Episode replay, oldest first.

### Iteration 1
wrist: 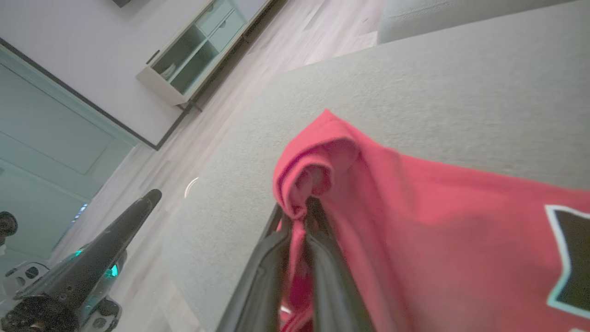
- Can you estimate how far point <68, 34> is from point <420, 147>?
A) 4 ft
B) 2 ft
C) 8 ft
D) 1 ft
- C

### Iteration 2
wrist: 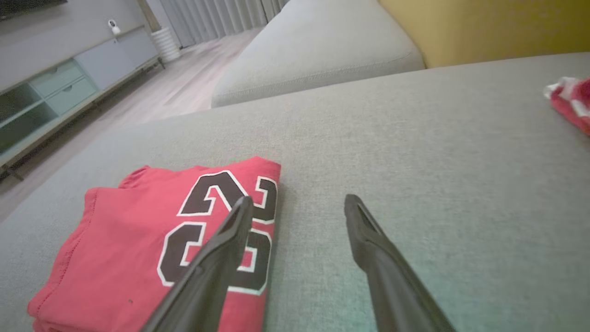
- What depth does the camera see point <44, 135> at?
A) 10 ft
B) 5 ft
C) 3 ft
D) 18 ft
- B
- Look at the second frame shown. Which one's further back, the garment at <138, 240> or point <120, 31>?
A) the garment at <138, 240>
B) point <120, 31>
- B
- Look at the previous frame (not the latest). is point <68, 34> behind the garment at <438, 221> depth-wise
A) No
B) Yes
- B
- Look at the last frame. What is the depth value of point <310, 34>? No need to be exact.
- 2 ft
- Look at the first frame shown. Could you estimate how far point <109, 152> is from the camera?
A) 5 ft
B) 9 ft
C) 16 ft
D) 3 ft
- B
